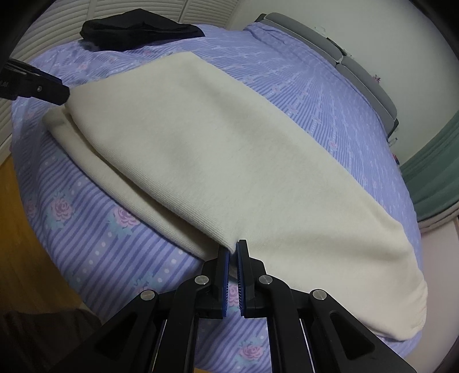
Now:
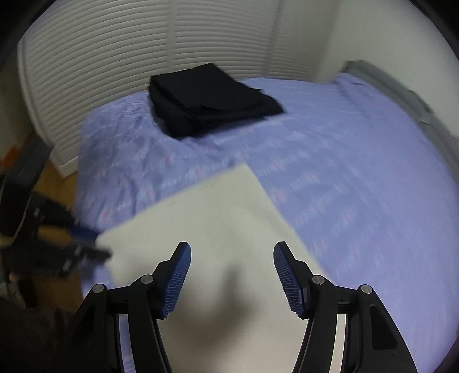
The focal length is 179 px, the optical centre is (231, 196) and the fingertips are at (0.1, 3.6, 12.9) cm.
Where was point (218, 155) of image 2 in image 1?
[156, 54]
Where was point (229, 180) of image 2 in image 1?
[174, 59]
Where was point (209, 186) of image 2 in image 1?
[156, 64]
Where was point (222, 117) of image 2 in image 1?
[158, 31]
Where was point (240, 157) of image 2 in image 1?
[177, 53]
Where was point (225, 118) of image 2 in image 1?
[160, 32]
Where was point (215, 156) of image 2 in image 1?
[154, 55]
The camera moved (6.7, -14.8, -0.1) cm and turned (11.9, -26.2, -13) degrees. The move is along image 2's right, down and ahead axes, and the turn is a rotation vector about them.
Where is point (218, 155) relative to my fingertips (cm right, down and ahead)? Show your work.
In image 1: (156, 54)
Lens distortion: too large to triangulate
Depth by eye ≈ 30.6 cm
Right of the camera ≈ -2.3 cm
Down from the camera ≈ -7.2 cm
From the fingertips = (right, down, depth) - fingertips = (-2.3, -7.2, 30.6) - (0.1, 3.6, 12.9) = (-2.4, -10.8, 17.7) cm
Between the fingers? no
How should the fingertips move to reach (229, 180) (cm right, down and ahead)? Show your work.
In image 1: (174, 59)
Lens distortion: too large to triangulate
Depth by eye ≈ 25.9 cm
Right of the camera ≈ -0.4 cm
Down from the camera ≈ -2.2 cm
From the fingertips = (right, down, depth) - fingertips = (-0.4, -2.2, 25.9) - (0.1, 3.6, 12.9) = (-0.5, -5.8, 13.0) cm
Between the fingers? no
